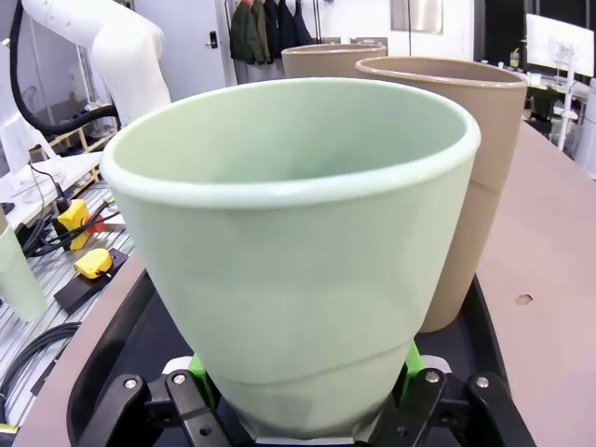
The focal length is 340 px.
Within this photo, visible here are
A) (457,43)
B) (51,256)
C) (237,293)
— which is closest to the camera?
(237,293)

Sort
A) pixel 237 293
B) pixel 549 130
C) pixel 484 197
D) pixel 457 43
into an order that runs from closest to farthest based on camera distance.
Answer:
1. pixel 237 293
2. pixel 484 197
3. pixel 549 130
4. pixel 457 43

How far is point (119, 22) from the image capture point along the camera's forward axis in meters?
0.421

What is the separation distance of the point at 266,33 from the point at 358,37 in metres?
1.000

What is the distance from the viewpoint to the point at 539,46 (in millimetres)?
1820

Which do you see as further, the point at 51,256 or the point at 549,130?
the point at 549,130

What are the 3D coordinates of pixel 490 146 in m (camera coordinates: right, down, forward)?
(0.079, -0.037, 0.121)

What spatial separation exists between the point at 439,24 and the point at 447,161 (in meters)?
4.072

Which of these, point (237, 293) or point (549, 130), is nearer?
point (237, 293)

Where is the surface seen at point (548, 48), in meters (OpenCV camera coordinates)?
(1.920, -1.445, 1.791)

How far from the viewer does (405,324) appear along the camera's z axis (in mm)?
80

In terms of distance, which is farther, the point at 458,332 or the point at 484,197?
the point at 458,332

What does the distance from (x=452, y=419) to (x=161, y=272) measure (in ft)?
0.316

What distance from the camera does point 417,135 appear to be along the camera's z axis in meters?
0.093

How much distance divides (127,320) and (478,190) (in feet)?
0.804

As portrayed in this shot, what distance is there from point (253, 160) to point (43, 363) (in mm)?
477

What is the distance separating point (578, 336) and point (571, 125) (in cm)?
328.6

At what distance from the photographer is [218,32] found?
3.129 metres

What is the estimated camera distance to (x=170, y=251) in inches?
2.52

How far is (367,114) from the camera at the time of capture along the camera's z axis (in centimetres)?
10.6

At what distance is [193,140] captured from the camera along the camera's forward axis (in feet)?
0.345

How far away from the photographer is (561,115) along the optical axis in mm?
1941

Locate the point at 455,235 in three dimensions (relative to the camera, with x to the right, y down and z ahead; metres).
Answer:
(0.075, 0.000, 0.151)
